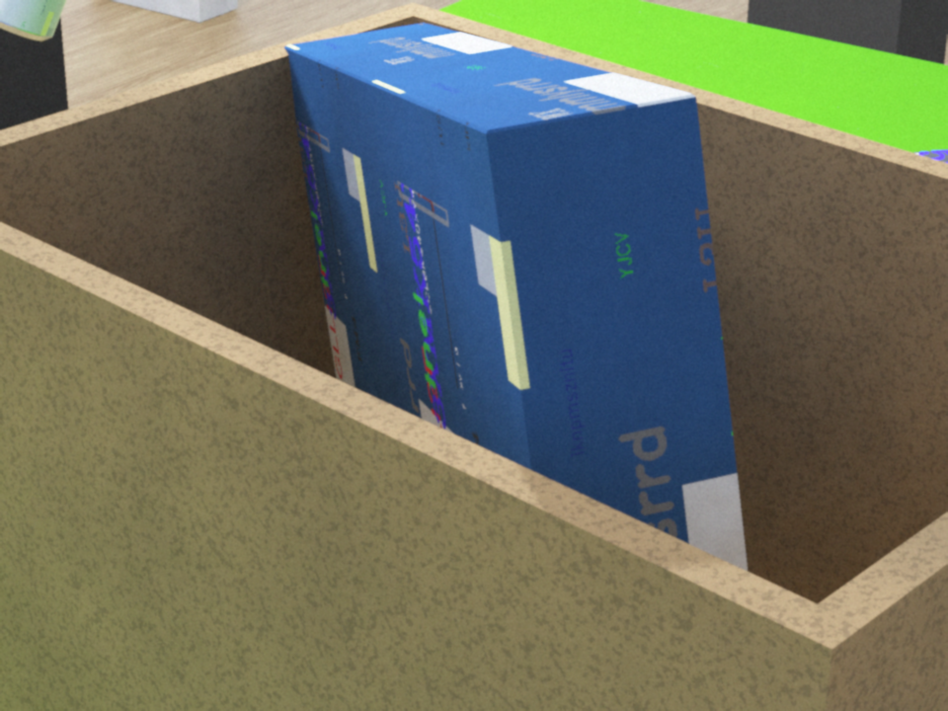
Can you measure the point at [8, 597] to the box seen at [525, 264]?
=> ~25.9 centimeters
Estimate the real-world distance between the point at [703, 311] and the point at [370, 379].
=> ~22.8 centimeters
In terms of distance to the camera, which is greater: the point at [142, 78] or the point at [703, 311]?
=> The point at [142, 78]
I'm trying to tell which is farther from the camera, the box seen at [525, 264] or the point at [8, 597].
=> The point at [8, 597]
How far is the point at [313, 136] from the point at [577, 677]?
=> ~31.7 centimeters
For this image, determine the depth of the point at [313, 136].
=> ~76.5 centimeters
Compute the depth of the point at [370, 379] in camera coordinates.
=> ~74.8 centimeters
